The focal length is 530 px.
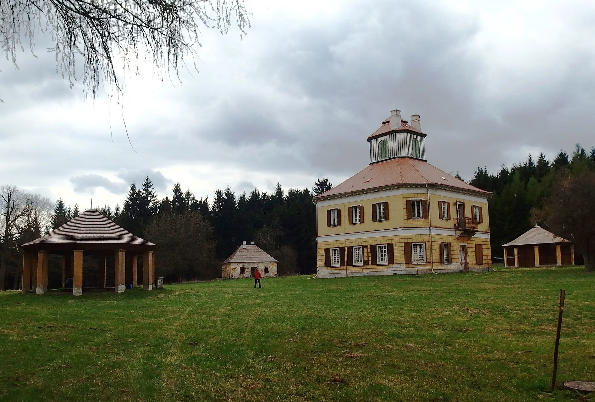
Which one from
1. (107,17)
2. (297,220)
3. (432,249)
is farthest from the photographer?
(297,220)

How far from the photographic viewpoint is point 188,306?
1983cm

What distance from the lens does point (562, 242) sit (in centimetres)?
4338

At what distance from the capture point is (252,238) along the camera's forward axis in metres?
76.9

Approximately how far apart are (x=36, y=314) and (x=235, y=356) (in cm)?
995

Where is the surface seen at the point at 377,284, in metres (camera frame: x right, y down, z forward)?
(4.26, 4.44, 28.34)

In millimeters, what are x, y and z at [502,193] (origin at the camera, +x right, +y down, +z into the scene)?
(24011, -826, 62406)

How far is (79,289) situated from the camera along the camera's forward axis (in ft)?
81.9

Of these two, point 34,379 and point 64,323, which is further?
point 64,323

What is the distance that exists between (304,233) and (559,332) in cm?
6679

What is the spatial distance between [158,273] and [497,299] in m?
48.0

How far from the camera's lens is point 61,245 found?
25.6 m

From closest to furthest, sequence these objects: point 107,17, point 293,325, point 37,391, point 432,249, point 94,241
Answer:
point 107,17 < point 37,391 < point 293,325 < point 94,241 < point 432,249

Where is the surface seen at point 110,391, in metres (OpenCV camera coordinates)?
(-2.78, 2.83, 7.95)

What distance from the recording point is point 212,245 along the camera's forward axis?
223 feet

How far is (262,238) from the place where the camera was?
73.3m

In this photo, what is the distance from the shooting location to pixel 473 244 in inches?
1599

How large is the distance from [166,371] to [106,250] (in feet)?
69.7

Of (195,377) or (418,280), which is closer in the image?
(195,377)

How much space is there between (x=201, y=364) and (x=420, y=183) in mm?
30015

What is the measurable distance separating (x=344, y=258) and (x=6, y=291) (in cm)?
2290

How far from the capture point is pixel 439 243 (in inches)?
1491
